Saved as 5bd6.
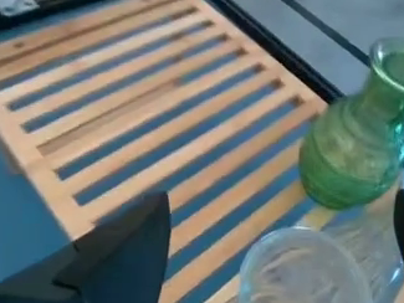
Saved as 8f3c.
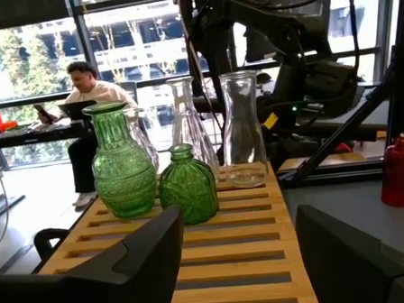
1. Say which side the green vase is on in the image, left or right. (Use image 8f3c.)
left
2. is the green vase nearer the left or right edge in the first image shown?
right
